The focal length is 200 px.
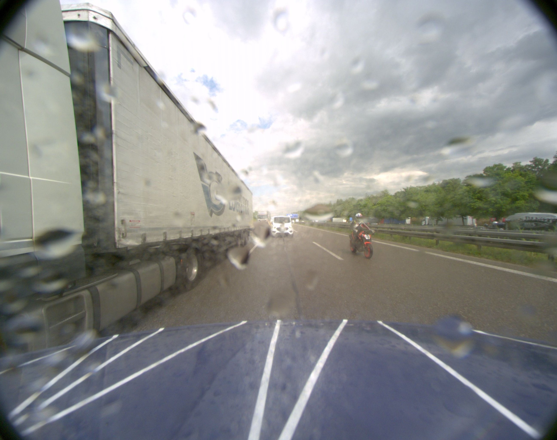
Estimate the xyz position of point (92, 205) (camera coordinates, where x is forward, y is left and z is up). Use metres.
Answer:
(2.18, 2.09, 0.18)

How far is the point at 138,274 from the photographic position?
3059 millimetres

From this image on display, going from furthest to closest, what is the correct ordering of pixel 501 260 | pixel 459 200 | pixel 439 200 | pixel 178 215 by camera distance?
pixel 439 200, pixel 459 200, pixel 501 260, pixel 178 215

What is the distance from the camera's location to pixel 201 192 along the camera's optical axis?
16.8ft

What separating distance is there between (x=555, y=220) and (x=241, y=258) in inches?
710

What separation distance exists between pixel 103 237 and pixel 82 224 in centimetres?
24

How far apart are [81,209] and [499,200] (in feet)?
159

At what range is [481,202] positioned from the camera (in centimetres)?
3406

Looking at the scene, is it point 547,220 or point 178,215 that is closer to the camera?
point 178,215

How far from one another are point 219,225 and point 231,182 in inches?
106

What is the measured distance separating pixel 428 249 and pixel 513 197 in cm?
3993

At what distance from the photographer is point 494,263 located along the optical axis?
6.42 metres

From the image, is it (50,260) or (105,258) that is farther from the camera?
(105,258)

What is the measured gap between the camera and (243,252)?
10386 millimetres

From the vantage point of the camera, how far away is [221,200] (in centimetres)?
703

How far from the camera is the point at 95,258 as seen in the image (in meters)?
2.22

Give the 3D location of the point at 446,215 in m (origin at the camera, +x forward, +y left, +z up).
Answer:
(48.91, -41.72, 1.75)

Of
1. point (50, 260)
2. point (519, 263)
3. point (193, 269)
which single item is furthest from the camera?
point (519, 263)

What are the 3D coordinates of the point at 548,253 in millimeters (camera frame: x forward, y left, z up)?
(5451, -7507, -861)

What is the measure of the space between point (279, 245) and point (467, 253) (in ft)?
29.3

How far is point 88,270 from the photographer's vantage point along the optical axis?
2142 millimetres

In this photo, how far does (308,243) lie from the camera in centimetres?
1298

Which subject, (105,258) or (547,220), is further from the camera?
(547,220)
